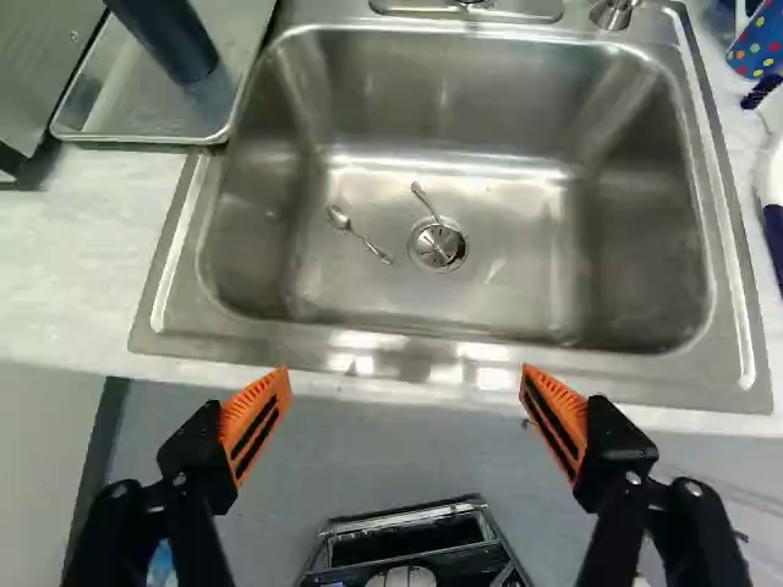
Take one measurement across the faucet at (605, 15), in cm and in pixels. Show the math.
Actual size ≈ 4.7 cm
Opposite edges: (590, 15), (630, 15)
Size in pixels = 630 - 590 = 40 px
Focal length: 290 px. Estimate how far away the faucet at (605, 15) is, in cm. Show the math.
Depth = focal length × actual size / size in pixels = 290 × 4.7 / 40 = 34.1 cm
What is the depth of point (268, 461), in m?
1.020
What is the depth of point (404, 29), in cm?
37.2
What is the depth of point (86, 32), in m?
0.333
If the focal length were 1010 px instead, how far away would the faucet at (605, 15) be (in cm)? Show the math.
Depth = focal length × actual size / size in pixels = 1010 × 4.7 / 40 = 118.7 cm
